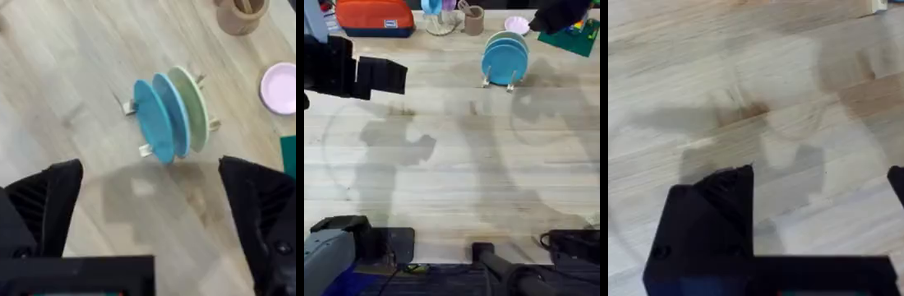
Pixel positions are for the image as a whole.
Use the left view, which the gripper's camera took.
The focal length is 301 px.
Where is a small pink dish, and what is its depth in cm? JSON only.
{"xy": [284, 87], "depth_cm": 46.8}
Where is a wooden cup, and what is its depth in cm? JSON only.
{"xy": [241, 15], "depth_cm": 41.4}
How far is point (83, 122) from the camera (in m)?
0.452
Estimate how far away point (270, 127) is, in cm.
47.3
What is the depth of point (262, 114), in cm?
47.3
